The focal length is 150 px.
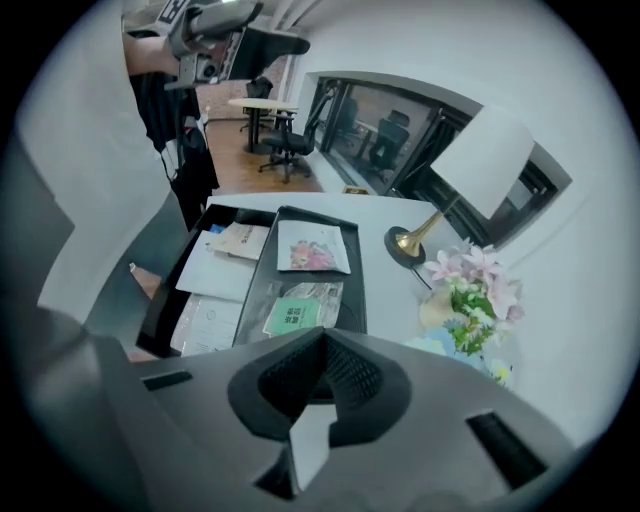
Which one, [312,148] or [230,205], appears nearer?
[230,205]

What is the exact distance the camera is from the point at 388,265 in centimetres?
33.4

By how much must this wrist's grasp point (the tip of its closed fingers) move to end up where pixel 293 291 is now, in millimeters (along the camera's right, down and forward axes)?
(-27, -10, 59)

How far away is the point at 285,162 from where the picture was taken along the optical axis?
1.586 meters

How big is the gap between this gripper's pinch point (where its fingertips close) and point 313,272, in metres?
0.086

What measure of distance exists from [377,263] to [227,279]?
290 mm

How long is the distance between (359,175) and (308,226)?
1836mm

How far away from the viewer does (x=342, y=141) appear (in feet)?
5.974

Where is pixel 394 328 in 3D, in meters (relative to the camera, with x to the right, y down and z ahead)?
(0.133, 0.140, 0.249)

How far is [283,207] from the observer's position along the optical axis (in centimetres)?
22.8

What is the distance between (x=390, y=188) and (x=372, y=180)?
1.342 ft

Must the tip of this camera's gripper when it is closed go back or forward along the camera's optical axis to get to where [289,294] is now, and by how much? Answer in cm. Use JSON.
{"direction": "forward", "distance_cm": 5.6}

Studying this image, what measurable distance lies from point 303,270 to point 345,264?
58 mm

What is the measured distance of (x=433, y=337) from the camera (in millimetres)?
116

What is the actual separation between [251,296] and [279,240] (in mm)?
81

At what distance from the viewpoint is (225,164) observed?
1486 mm

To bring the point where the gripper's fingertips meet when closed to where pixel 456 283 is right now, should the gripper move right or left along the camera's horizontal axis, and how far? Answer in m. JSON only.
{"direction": "right", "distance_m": 0.212}

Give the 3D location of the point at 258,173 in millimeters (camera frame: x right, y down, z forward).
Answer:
(-745, -921, 1534)

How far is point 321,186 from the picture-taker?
170.7cm

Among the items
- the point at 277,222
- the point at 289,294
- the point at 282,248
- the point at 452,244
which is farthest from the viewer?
the point at 452,244

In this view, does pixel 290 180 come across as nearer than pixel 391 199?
No

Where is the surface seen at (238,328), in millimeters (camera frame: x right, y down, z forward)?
(-83, 74, 128)

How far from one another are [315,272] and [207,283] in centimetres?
14.4

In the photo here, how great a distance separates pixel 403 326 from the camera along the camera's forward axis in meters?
0.256

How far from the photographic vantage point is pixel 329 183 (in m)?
1.749

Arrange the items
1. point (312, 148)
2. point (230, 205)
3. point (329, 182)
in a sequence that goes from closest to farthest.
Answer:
point (230, 205) < point (312, 148) < point (329, 182)
